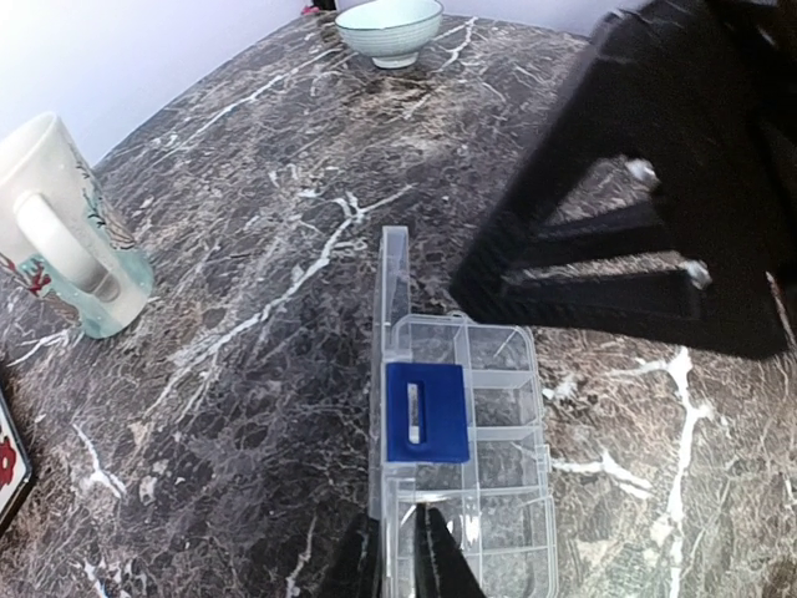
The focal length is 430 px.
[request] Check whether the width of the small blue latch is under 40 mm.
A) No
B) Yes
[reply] B
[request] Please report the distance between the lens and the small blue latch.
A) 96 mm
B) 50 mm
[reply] A
